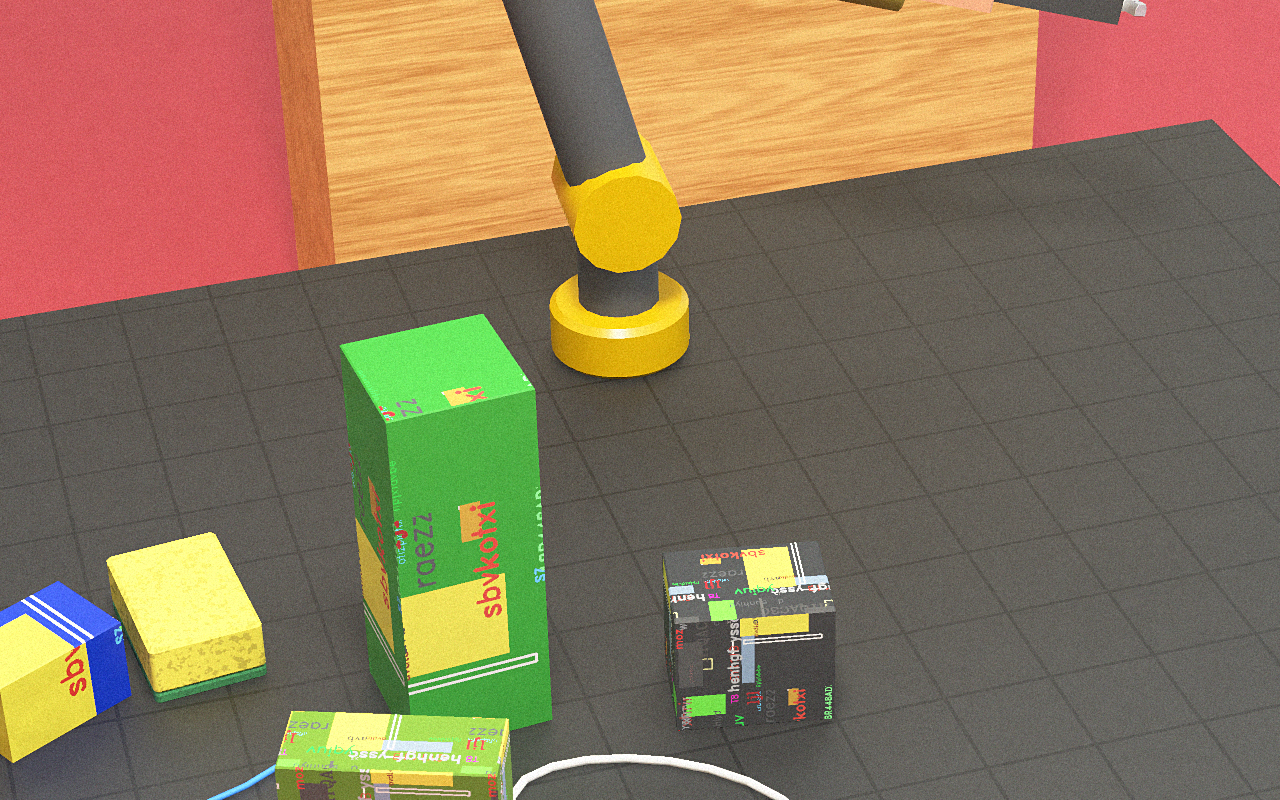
camera proximity the surface at (60,468) vs the box @ (449,522): the box @ (449,522)
distance camera to the sponge @ (186,617): 1.55 meters
lens-to-surface at (197,567) distance: 1.58 meters
nearer item, the surface at (479,590) vs the surface at (307,30): the surface at (479,590)
